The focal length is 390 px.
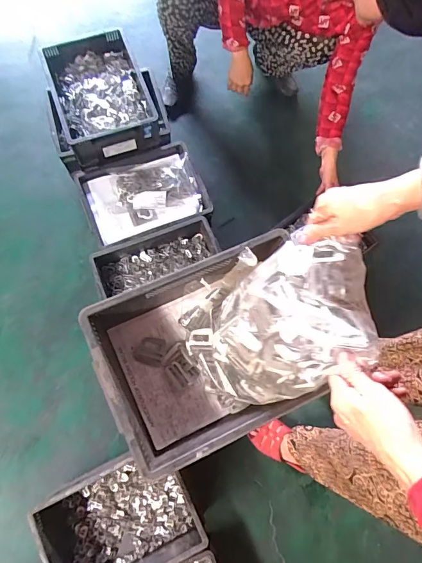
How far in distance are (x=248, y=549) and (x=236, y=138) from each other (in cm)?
129.9

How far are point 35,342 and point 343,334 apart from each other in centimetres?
105.4

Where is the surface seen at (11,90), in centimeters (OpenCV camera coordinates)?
(-70.9, -67.9, 138.5)

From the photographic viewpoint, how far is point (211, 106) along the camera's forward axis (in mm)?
1499

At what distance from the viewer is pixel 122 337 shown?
2.126 ft

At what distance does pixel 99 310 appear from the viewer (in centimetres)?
54.6

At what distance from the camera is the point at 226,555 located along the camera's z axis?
1.060 meters

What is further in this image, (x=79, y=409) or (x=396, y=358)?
(x=79, y=409)

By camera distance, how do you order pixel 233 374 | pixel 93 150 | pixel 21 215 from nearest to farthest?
pixel 233 374 < pixel 93 150 < pixel 21 215

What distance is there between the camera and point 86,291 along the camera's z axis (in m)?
1.227

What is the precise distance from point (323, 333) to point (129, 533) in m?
0.860

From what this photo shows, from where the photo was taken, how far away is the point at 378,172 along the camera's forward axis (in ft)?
5.212

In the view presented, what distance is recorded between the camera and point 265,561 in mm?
1075

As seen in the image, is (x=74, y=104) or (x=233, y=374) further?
(x=74, y=104)

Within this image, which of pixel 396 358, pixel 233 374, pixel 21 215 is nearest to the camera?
pixel 233 374

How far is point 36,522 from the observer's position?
87.3cm

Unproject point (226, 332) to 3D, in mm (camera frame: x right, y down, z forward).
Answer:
(21, 72, 552)

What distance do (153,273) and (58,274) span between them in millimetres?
360

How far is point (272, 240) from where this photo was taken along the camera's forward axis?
604mm

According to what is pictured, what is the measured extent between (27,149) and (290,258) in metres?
1.221

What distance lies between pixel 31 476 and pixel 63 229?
74.3cm

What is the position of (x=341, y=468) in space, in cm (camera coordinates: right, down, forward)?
(25.5, 36.6, 76.2)
